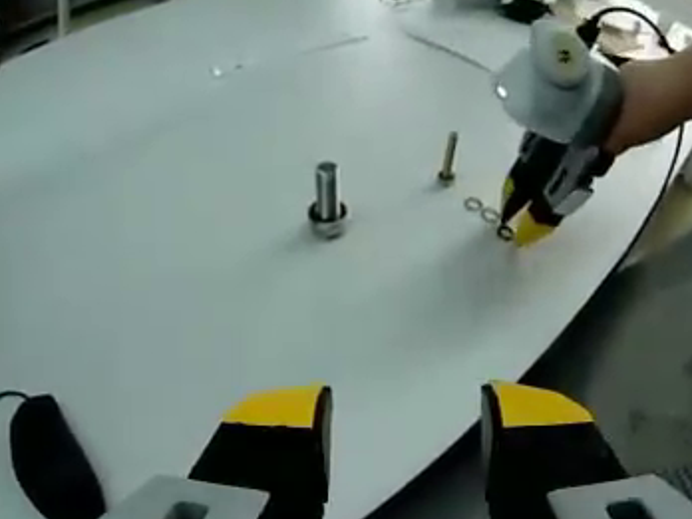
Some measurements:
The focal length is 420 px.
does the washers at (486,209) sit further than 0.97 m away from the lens no
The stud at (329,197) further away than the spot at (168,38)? no
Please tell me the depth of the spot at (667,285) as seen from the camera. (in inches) Approximately 11.3 in.
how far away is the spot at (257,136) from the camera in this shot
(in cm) The camera is 48.2 cm from the spot at (257,136).
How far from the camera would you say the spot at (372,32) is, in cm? The camera is 72.4 cm from the spot at (372,32).
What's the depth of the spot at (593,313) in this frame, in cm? I'd estimate 34.5 cm.
